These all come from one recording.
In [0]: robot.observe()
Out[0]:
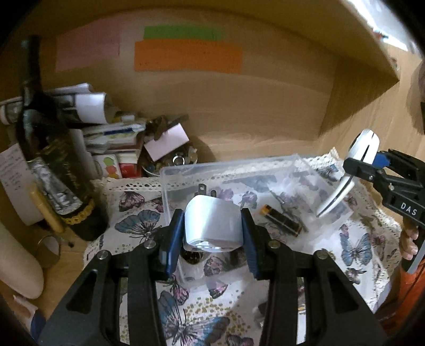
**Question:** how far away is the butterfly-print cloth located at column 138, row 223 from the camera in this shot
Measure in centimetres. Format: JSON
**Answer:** {"answer_cm": 21.6}

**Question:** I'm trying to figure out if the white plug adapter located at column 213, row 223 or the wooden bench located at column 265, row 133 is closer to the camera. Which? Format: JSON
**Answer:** {"answer": "white plug adapter"}

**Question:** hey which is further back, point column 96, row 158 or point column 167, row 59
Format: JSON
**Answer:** {"answer": "point column 167, row 59"}

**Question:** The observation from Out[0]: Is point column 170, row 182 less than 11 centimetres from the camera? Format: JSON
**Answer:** {"answer": false}

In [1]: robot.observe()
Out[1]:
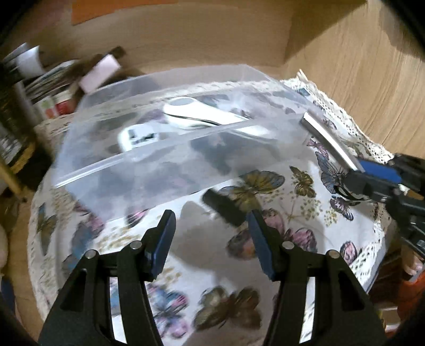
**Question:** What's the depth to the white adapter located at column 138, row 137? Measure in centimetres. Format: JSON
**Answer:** {"answer_cm": 15.1}

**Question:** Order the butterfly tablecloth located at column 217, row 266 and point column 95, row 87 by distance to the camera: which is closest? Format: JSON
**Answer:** {"answer": "butterfly tablecloth located at column 217, row 266"}

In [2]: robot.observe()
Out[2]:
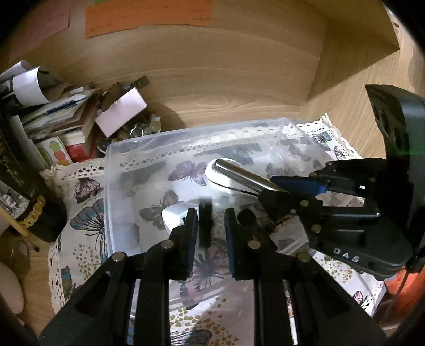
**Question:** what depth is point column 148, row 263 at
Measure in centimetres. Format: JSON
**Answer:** {"answer_cm": 6.2}

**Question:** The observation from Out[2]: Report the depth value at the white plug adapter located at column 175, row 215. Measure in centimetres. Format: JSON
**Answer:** {"answer_cm": 13.6}

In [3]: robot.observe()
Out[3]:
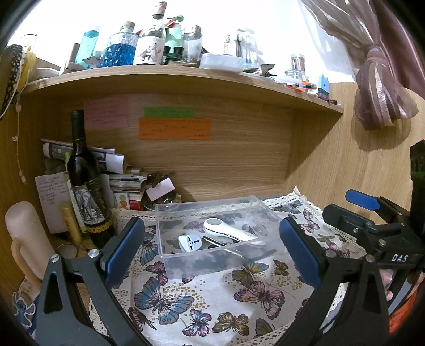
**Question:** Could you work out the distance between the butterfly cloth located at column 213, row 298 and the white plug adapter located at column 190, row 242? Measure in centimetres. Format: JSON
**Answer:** {"answer_cm": 12.0}

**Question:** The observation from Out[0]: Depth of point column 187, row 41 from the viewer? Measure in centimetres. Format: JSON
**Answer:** {"answer_cm": 22.3}

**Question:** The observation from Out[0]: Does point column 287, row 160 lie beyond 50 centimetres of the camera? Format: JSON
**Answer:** {"answer": false}

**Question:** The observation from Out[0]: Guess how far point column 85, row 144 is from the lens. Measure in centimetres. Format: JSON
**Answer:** {"answer_cm": 16.4}

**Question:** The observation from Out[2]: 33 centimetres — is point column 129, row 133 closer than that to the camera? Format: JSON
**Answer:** {"answer": true}

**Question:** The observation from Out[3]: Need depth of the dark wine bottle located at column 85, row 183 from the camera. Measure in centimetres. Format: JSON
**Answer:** {"answer_cm": 22.9}

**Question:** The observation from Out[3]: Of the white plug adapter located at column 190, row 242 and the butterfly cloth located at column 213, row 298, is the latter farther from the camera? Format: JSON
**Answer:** {"answer": false}

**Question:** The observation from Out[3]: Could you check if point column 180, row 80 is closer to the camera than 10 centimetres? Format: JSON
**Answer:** {"answer": false}

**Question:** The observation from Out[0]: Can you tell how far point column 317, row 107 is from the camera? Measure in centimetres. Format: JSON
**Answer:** {"answer_cm": 38.4}

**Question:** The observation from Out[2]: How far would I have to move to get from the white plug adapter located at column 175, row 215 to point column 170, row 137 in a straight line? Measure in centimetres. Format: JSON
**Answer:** {"answer_cm": 8.9}

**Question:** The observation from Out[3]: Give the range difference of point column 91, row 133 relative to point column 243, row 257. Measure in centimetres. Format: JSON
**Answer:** {"answer_cm": 8.8}

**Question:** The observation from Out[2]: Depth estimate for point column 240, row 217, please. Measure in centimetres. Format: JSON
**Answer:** {"answer_cm": 18.2}

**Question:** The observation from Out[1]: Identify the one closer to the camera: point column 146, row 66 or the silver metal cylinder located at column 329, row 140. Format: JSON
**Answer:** {"answer": "silver metal cylinder located at column 329, row 140"}

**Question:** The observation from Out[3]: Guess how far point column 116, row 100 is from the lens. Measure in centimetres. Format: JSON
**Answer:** {"answer_cm": 35.7}

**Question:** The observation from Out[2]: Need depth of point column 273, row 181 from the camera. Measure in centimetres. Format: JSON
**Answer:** {"answer_cm": 15.6}

